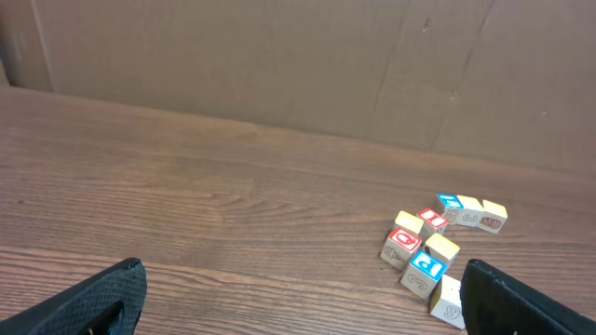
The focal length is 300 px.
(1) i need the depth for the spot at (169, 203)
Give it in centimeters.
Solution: Roughly 36.9 cm.
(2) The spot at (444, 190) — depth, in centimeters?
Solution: 50.4 cm from the camera.
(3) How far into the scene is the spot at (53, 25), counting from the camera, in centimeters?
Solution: 54.4 cm from the camera.
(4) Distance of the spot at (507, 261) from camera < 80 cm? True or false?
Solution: True.
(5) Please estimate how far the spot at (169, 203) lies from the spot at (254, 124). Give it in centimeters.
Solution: 29.0 cm
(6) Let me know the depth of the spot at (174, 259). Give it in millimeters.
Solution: 298 mm or so.
